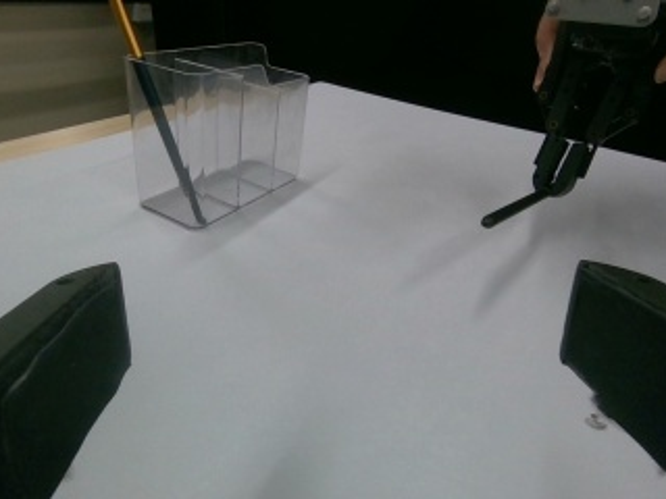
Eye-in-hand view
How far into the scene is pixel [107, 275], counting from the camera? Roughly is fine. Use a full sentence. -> The depth of pixel [107, 275] is 8 cm.
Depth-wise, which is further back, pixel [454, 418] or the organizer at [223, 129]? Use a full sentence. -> For pixel [454, 418] versus the organizer at [223, 129], the deeper object is the organizer at [223, 129].
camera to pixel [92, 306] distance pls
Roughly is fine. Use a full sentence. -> Pixel [92, 306] is at a depth of 7 cm.
